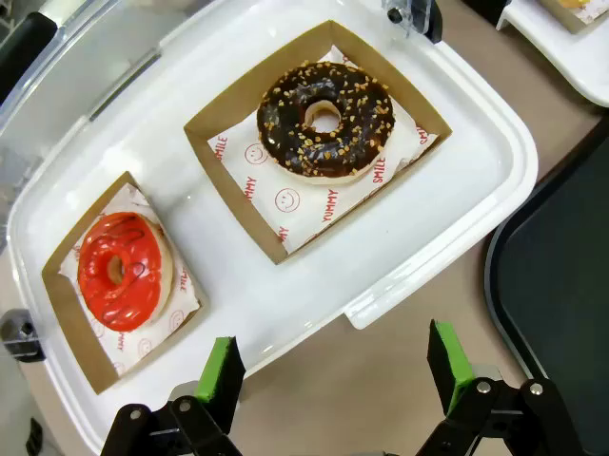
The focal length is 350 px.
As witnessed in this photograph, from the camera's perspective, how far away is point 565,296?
202mm

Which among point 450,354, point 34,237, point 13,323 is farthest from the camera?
point 34,237

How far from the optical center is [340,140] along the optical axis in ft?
0.69

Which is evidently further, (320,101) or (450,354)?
(320,101)

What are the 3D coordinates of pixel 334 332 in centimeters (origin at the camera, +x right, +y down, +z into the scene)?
(2.1, 6.9, 23.5)

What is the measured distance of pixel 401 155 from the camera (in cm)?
23.2

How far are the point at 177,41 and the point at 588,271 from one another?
1.344 ft

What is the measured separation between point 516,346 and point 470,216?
0.321 ft

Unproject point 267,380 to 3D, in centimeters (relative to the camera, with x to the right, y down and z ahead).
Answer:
(-2.7, 10.9, 23.8)

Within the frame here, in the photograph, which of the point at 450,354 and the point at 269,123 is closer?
the point at 450,354

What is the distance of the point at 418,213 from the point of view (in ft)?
0.75

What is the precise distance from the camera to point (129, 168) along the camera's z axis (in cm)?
28.4

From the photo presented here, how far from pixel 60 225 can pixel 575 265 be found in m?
0.47

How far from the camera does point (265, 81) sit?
0.801ft

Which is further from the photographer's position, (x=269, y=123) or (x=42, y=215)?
(x=42, y=215)

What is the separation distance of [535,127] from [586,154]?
0.169 ft

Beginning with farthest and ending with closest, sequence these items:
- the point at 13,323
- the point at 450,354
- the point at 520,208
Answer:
the point at 13,323 → the point at 520,208 → the point at 450,354

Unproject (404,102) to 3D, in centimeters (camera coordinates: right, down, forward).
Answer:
(7.2, -9.4, 22.8)

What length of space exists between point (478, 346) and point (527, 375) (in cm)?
4.6

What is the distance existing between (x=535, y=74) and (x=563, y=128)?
0.176ft

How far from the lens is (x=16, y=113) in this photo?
22.5 cm

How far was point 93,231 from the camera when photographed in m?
0.24

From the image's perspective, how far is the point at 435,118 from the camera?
0.696 ft
